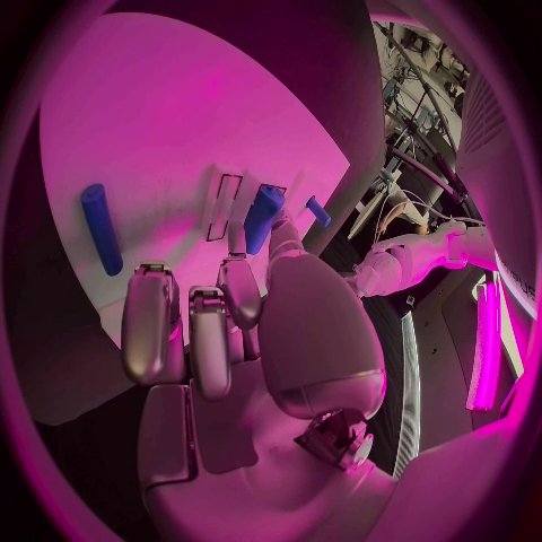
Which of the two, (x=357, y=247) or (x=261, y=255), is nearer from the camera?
(x=261, y=255)

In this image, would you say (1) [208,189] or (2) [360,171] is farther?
(2) [360,171]

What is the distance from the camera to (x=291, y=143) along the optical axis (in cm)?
13.1

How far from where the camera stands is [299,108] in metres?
0.106

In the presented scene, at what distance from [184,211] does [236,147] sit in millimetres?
56

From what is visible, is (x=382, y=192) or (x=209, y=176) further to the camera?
(x=382, y=192)

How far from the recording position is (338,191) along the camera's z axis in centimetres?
31.5

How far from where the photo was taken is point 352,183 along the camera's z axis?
0.352 metres

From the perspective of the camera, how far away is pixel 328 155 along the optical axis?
18.4 centimetres

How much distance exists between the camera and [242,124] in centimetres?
8.9

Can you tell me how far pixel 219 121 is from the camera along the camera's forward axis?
0.256ft

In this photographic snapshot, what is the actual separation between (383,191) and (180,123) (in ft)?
5.413

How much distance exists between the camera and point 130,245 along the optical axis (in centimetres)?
8.6

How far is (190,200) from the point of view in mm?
104

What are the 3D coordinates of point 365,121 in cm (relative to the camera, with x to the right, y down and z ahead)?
(16.8, -20.3, 18.2)

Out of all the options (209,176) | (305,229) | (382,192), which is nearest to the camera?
(209,176)

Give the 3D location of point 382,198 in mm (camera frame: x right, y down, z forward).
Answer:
(1121, -555, 1177)

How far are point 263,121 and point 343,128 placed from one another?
14.6 cm

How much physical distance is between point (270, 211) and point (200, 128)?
0.078 m

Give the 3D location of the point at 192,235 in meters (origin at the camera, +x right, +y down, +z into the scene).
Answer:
(-0.068, -0.025, 0.128)

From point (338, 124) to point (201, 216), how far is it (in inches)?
7.48

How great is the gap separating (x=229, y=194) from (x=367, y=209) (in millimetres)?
1582

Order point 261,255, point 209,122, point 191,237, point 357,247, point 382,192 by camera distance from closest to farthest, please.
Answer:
point 209,122, point 191,237, point 261,255, point 382,192, point 357,247
